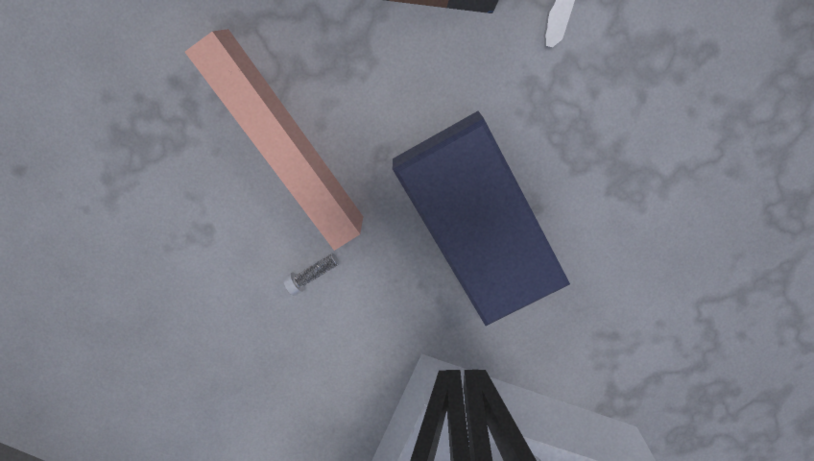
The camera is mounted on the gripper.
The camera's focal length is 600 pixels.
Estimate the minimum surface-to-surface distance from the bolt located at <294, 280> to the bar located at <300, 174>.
0.7 cm
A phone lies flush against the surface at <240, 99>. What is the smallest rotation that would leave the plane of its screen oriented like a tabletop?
0°
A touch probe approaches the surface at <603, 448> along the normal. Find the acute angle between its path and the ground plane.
0°
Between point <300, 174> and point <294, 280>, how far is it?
4.3 cm
